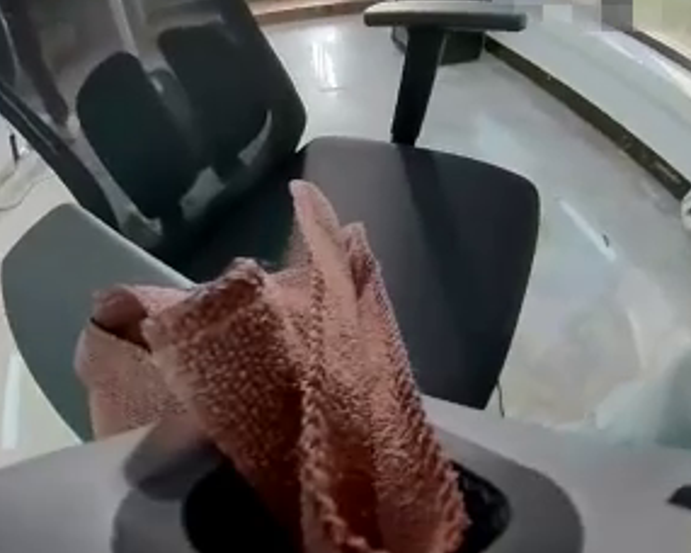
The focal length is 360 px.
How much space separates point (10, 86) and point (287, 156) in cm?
50.0

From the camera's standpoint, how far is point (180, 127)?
1.695 feet

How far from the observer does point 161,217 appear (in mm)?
528

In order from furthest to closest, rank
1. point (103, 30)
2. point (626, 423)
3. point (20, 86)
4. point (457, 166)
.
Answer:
point (626, 423)
point (457, 166)
point (103, 30)
point (20, 86)

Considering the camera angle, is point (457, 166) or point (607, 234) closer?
point (457, 166)

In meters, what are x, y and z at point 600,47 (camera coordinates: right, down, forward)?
(1.181, -0.993, 1.272)

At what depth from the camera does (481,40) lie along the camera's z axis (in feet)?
5.782

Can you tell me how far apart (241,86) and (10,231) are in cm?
127.8

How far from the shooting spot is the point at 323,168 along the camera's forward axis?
637 millimetres

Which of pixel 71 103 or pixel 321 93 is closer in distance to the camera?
pixel 71 103

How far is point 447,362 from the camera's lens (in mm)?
437

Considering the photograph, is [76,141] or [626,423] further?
[626,423]

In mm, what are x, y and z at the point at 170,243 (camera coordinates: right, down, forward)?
(-283, -47, 557)

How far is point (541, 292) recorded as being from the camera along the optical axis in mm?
1044

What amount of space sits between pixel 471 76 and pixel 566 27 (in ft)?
1.825

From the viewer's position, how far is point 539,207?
547 millimetres

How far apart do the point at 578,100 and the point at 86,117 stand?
2002 millimetres

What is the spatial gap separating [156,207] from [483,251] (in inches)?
19.41

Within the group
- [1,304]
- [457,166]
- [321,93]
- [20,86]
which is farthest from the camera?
[321,93]

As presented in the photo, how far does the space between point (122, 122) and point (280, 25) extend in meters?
2.346

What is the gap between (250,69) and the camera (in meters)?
0.587

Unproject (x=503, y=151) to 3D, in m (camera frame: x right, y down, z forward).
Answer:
(0.665, -0.506, 1.404)

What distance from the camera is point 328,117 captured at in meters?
1.532
